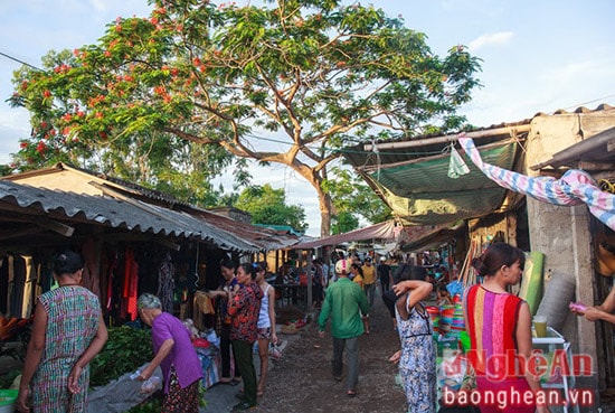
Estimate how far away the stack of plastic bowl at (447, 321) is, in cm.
561.3
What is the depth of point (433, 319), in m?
5.602
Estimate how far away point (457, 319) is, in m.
5.467
